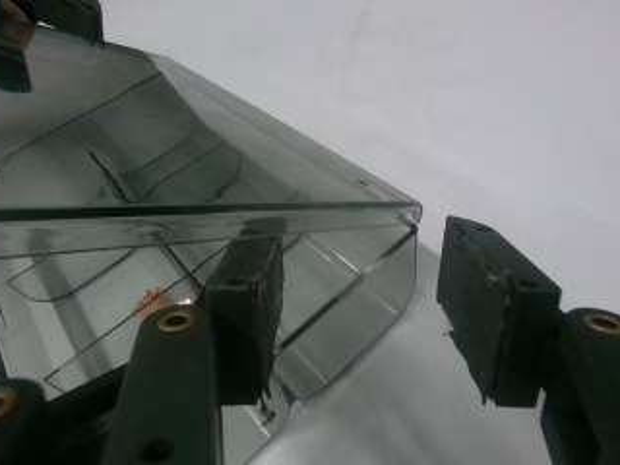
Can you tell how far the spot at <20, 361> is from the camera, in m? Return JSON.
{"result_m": 0.181}
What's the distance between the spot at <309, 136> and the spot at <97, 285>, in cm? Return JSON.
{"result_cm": 13.7}
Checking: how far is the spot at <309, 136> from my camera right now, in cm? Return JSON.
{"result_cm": 24.8}
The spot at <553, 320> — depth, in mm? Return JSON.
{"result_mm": 71}
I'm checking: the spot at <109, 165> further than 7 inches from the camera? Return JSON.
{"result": true}
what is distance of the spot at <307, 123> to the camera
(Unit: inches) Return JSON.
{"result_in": 10.1}
